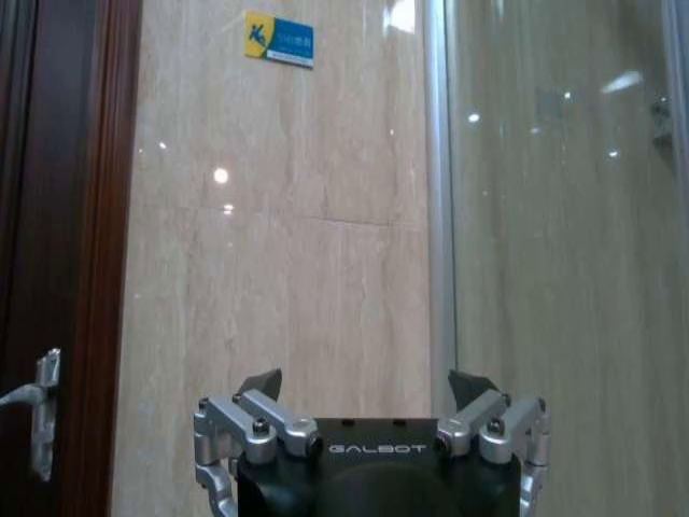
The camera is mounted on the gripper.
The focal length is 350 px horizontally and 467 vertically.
point (x=322, y=458)–point (x=282, y=452) distance (millimeters): 17
direct distance point (x=342, y=434)–point (x=322, y=451) (millimeters): 12
point (x=322, y=451) z distance from camera (millimeters): 136
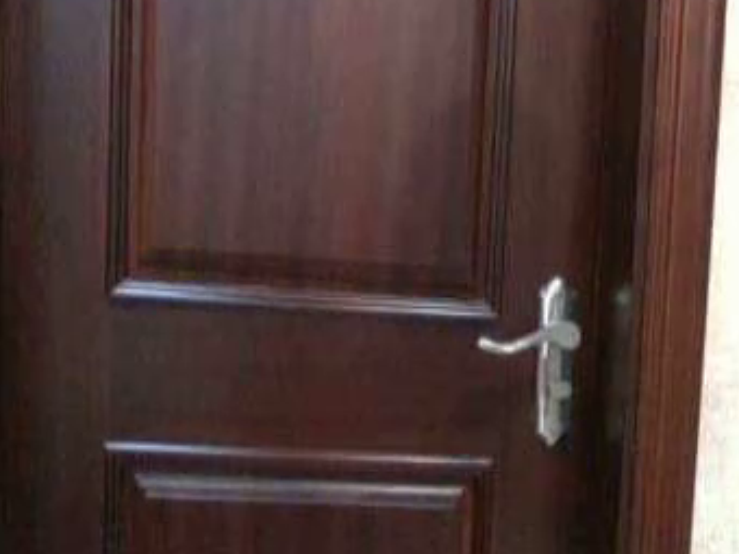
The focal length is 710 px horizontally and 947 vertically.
point (x=214, y=116)–point (x=485, y=205) distance (millimeters): 340
direct distance point (x=455, y=174)–point (x=251, y=159) (millimeters): 249
point (x=485, y=205) z distance from camera (millimeters): 882
